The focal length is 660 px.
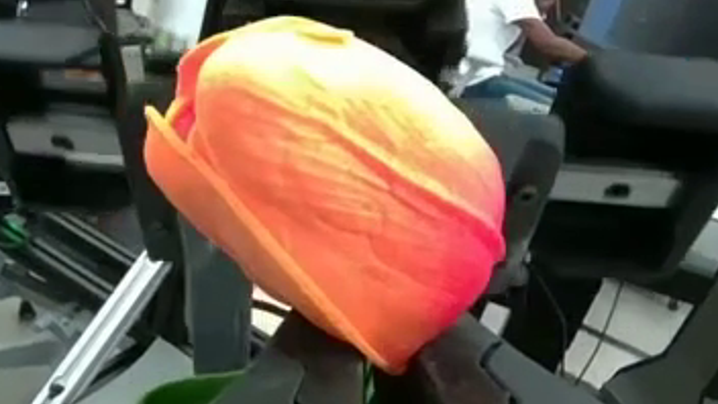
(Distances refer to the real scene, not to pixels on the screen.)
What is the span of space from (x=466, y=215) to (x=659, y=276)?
12.6 centimetres

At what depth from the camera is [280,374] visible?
66 millimetres

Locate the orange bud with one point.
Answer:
(335,182)

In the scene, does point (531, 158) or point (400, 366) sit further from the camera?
point (531, 158)

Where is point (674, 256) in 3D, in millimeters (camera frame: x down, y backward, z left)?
(14, -182, -83)

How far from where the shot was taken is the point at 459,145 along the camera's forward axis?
8.2cm

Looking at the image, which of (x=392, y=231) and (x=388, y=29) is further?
(x=388, y=29)

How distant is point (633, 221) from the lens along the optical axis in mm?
187

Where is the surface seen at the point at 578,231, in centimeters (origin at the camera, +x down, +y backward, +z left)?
(0.8, -19.0, -6.1)

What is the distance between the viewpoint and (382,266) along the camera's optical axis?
7.8 centimetres

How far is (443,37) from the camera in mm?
165

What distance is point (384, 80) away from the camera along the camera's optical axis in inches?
3.25

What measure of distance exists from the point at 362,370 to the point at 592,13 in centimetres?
119.9

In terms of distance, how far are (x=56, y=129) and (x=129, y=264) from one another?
49.3 centimetres

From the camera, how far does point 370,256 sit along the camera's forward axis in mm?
78

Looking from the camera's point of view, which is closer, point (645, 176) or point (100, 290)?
point (645, 176)

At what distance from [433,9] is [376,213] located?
0.323 feet

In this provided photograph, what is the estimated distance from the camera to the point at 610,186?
0.584 feet
